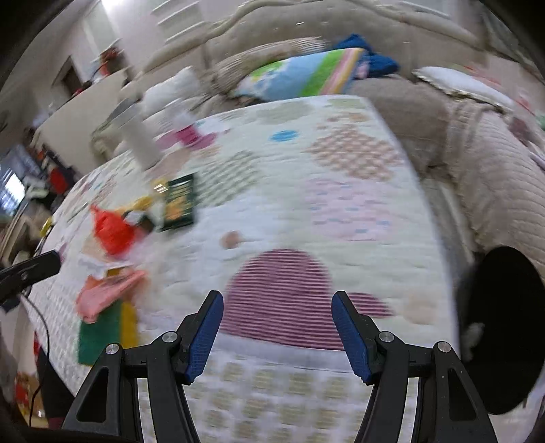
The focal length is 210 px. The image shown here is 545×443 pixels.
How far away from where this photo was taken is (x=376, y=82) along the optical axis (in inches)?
27.24

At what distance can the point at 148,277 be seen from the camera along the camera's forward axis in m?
0.215

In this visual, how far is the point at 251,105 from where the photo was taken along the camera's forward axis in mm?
823

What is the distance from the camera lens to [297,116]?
0.353 meters

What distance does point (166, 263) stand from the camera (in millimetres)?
219

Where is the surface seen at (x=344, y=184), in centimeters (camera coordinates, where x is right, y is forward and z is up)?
(8.0, 22.3, 6.6)

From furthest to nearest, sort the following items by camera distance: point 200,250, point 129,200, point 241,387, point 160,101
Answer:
point 160,101, point 129,200, point 200,250, point 241,387

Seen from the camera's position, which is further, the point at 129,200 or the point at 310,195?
the point at 129,200

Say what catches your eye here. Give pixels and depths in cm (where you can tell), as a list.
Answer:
- black bin (503, 327)
- red bag (111, 228): 22.7 cm

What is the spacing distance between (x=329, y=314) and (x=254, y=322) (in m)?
0.060

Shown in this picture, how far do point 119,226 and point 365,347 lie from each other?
1.013 feet

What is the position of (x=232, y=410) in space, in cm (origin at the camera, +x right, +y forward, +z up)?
(-3.2, 12.1, -12.8)

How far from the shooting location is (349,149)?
0.846 ft

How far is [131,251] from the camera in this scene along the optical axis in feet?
0.820

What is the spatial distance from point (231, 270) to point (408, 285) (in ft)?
0.520

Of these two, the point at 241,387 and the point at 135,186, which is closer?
the point at 241,387

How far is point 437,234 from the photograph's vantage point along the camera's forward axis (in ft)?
0.551

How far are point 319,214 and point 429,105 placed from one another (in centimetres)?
99.2
